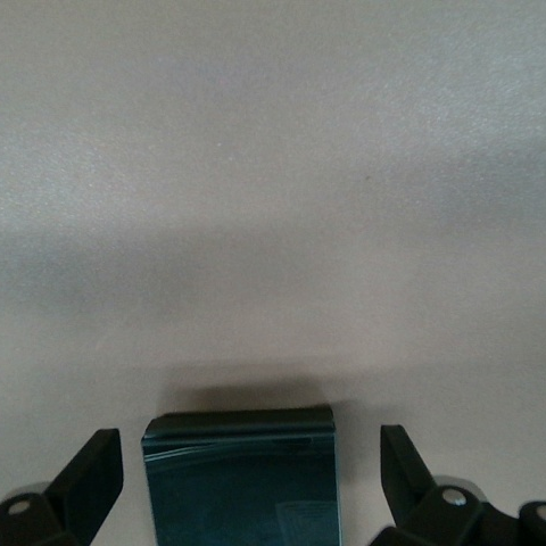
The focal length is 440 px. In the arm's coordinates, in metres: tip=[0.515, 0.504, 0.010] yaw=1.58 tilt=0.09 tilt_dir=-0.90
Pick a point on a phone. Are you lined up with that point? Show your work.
Phone: pixel (241, 479)
Going straight down, the gripper lands at: (251, 434)
Offset right in the image ≈ -0.002 m
Offset up in the image ≈ -0.012 m
Image right, in the arm's axes = (cos(yaw), sin(yaw)) = (cos(1.58), sin(1.58)) = (-0.009, 1.000)
Image up, in the arm's axes = (-sin(yaw), cos(yaw)) = (-1.000, -0.009)
Move = offset right * image right + offset up * image up = -0.002 * (-0.009, 1.000) + (-0.012) * (-1.000, -0.009) = (0.012, -0.002) m
Goal = tip + move = (0.515, 0.504) + (0.012, -0.002) = (0.527, 0.502) m
Distance to move = sqrt(0.012^2 + (-0.002)^2) = 0.012 m
Lined up (within 0.02 m)? 0.012 < 0.02, so yes
